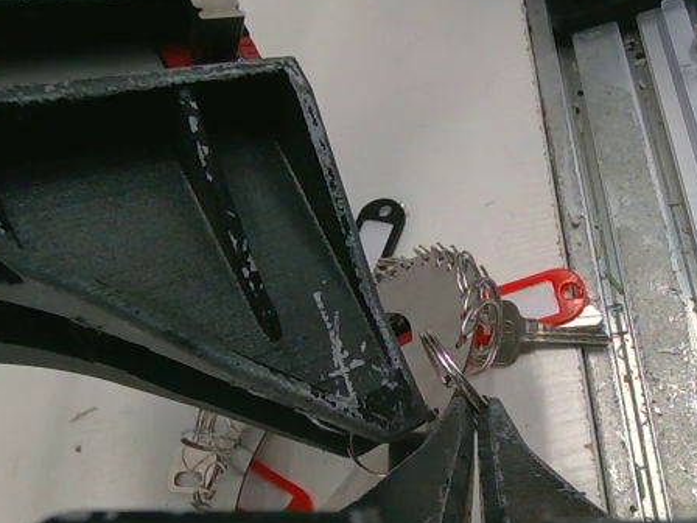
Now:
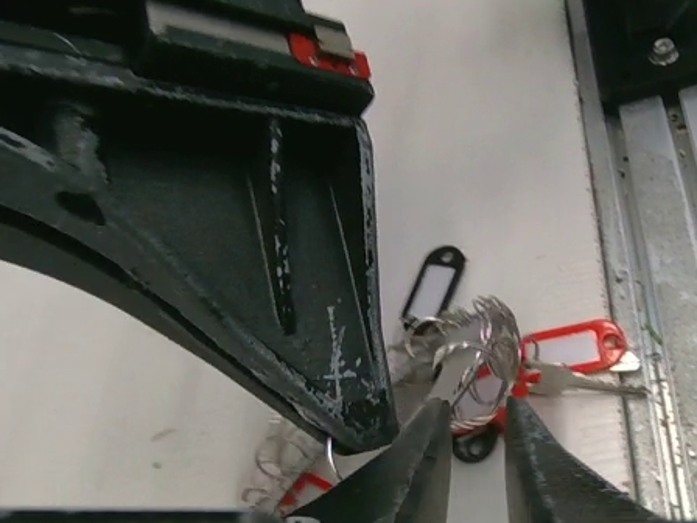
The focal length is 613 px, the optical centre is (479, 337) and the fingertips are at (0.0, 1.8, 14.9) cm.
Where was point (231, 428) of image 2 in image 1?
[157, 405]
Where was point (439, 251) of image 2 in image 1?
[375, 205]
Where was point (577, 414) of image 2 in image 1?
[537, 372]
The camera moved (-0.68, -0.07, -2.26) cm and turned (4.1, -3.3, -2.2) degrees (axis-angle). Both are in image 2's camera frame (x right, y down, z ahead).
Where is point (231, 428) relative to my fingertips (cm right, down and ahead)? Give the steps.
Match in image 1: (157, 405)
Lens distortion: small
Without the rotation = (157, 405) rotated by (-4.1, 3.3, 2.2) degrees = (195, 436)
Disparity in x = 195 - 231 = -36 px
Pixels from centre = 195 - 479 = -284 px
Depth = (focal length * move right - pixels from centre * move ahead) / disparity = (613 * (-0.68) - (-284) * (-2.26)) / (-36) = (-416.84 - 641.84) / (-36) = -1058.68 / (-36) = 29.4 cm
Right of the camera = (x - centre x) * depth / focal length = (231 - 479) * 29.4 / 613 = -11.9 cm
Down from the camera = (y - centre y) * depth / focal length = (428 - 337) * 29.4 / 613 = 4.4 cm
From the fingertips = (right, down, depth) - fingertips = (-11.9, 4.4, 29.4) - (0.0, 1.8, 14.9) = (-11.9, 2.6, 14.5) cm
Would closing now pinch that exact spot? no
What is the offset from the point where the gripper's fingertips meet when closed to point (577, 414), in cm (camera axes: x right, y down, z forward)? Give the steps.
Match in image 1: (537, 372)
Lens distortion: small
Without the rotation = (537, 372) rotated by (-4.1, 3.3, 2.2) degrees = (571, 420)
Disparity in x = 571 - 577 = -6 px, too small to triangulate
Estimated depth ≈ 24.7 cm
Right of the camera = (x - centre x) * depth / focal length = (577 - 479) * 24.7 / 613 = 3.9 cm
Down from the camera = (y - centre y) * depth / focal length = (414 - 337) * 24.7 / 613 = 3.1 cm
From the fingertips = (right, down, depth) - fingertips = (3.9, 3.1, 24.7) - (0.0, 1.8, 14.9) = (3.9, 1.3, 9.8) cm
Would closing now pinch that exact spot? no
